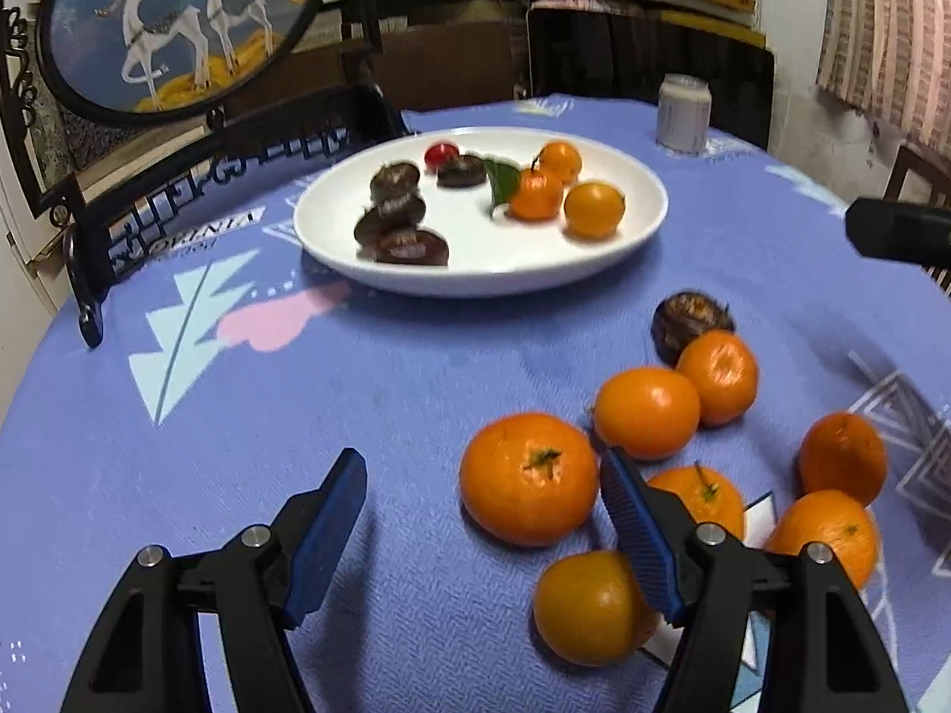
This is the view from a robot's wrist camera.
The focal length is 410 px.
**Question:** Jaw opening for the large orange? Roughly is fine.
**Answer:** 43 mm

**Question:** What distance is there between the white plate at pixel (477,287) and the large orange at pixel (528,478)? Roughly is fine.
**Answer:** 100 mm

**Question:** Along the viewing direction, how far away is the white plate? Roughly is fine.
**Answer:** 185 mm

